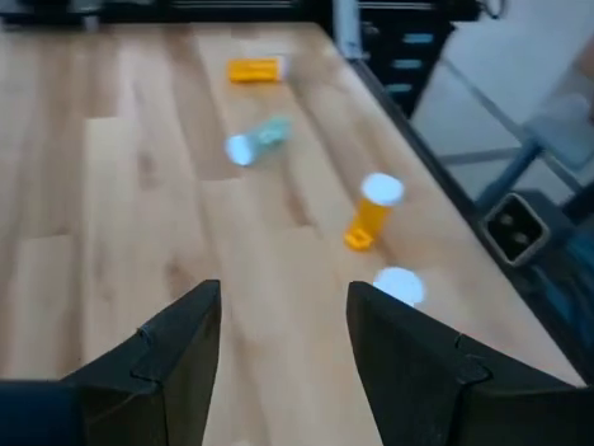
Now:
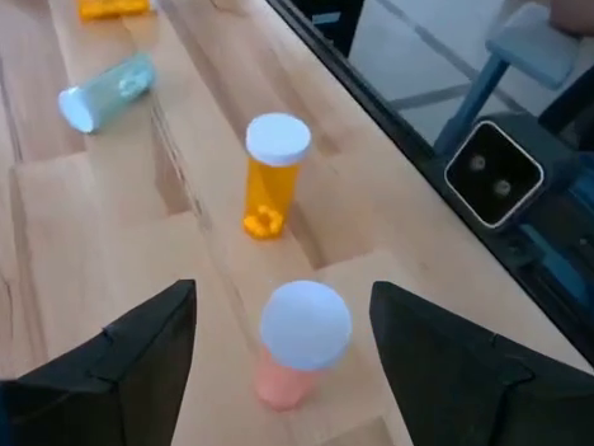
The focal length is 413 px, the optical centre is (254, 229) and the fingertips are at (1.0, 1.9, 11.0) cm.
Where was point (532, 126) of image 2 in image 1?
[547, 202]
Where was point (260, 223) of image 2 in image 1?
[356, 239]
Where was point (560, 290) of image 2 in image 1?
[555, 313]
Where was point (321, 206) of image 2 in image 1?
[395, 234]
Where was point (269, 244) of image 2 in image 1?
[361, 254]
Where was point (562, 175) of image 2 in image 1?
[559, 236]
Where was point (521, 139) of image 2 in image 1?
[536, 208]
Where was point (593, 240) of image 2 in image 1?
[576, 278]
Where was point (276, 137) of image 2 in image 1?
[382, 188]
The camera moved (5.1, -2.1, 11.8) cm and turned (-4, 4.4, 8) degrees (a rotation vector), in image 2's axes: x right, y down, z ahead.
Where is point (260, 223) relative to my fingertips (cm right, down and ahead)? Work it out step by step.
In image 1: (356, 239)
Lens distortion: small
Corrected for the turn = (356, 239) rotated by (4, -4.4, -8) degrees = (322, 198)
Disparity in x = 322 - 260 = 62 px
Pixels from centre = 322 - 254 = 68 px
Depth = (focal length * move right - pixels from centre * move ahead) / disparity = (413 * 5.1 - 68 * 11.8) / 62 = (2106.3 - 802.4) / 62 = 1303.9 / 62 = 21.0 cm
Right of the camera = (x - centre x) * depth / focal length = (260 - 254) * 21.0 / 413 = 0.3 cm
Down from the camera = (y - centre y) * depth / focal length = (223 - 229) * 21.0 / 413 = -0.3 cm
From the fingertips = (right, down, depth) - fingertips = (0.3, -0.3, 21.0) - (1.0, 1.9, 11.0) = (-0.7, -2.2, 10.0) cm
Would closing now pinch that exact spot? no
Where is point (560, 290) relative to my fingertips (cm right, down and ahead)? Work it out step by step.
In image 1: (555, 313)
Lens distortion: small
Corrected for the turn = (555, 313) rotated by (4, -4.4, -8) degrees = (513, 242)
Disparity in y = 242 - 290 = -48 px
Pixels from centre = 242 - 229 = 13 px
Depth = (focal length * move down - pixels from centre * move ahead) / disparity = (413 * (-2.1) - 13 * 11.8) / (-48) = (-867.3 - 153.4) / (-48) = -1020.7 / (-48) = 21.3 cm
Right of the camera ~ 16.1 cm
Down from the camera ~ 3.1 cm
From the fingertips = (right, down, depth) - fingertips = (16.1, 3.1, 21.3) - (1.0, 1.9, 11.0) = (15.1, 1.2, 10.3) cm
Would closing now pinch that exact spot? no
